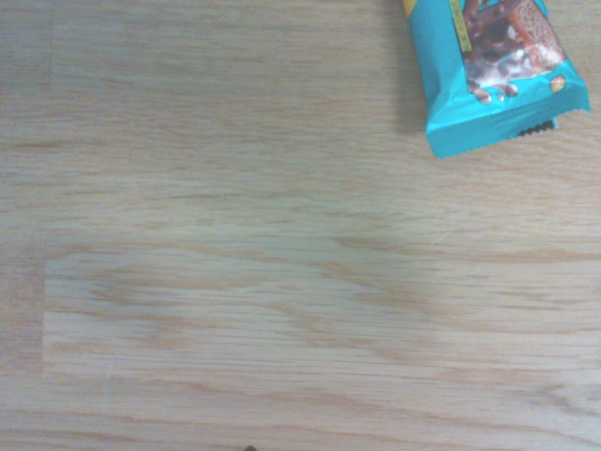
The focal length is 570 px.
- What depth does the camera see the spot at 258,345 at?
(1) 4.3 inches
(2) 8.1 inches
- (2) 8.1 inches
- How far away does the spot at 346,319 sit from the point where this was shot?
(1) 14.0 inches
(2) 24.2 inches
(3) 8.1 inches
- (3) 8.1 inches
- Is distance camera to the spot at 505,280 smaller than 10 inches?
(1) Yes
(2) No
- (1) Yes
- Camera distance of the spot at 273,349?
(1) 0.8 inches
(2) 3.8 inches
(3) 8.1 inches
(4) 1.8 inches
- (3) 8.1 inches
